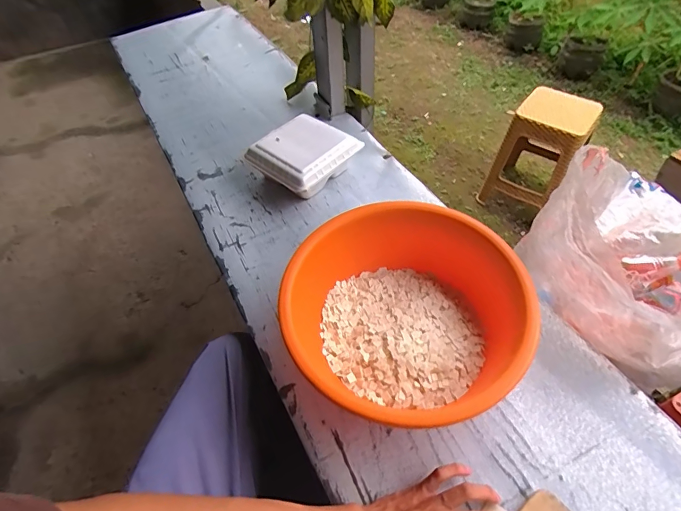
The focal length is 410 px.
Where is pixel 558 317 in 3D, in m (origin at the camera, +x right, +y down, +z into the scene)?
(0.314, 0.090, 0.598)

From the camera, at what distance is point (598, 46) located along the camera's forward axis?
7.419 feet

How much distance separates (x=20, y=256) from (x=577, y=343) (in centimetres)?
238.4

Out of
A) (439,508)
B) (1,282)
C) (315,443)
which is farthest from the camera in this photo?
(1,282)

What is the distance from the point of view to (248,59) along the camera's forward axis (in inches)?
45.77

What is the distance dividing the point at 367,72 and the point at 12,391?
1.668 m

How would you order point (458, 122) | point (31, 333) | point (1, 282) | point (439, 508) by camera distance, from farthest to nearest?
point (458, 122) → point (1, 282) → point (31, 333) → point (439, 508)

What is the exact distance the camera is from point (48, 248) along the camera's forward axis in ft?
6.584

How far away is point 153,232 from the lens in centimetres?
193.1

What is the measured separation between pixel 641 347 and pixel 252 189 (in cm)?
68.7

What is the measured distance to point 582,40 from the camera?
7.517 ft

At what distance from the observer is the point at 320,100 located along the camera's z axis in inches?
38.45

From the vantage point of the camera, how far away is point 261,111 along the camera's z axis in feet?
3.325

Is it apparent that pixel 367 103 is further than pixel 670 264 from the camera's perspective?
Yes

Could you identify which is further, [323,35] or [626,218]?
[323,35]

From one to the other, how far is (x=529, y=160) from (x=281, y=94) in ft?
4.822

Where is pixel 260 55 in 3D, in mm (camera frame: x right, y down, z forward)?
(-223, -557, 1155)

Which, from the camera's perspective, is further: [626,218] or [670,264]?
[626,218]

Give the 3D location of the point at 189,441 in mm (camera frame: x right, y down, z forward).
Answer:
(-204, 252, 561)

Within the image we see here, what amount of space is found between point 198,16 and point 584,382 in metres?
1.513

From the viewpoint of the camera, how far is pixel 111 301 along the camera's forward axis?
5.588ft

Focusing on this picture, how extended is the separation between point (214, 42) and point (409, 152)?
1202 millimetres

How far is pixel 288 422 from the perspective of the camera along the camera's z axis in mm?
564
